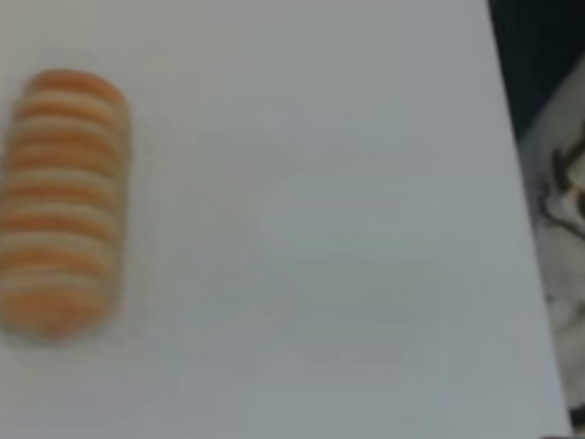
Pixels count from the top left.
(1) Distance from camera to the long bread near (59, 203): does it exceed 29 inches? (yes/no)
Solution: No.
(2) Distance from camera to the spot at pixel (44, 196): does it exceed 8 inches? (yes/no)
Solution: Yes.
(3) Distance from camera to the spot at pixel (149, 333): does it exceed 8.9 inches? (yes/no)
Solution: Yes.
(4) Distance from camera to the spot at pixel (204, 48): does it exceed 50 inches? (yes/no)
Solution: No.
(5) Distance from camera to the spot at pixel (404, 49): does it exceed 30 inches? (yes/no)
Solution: No.
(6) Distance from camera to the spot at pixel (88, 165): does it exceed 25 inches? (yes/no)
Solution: No.
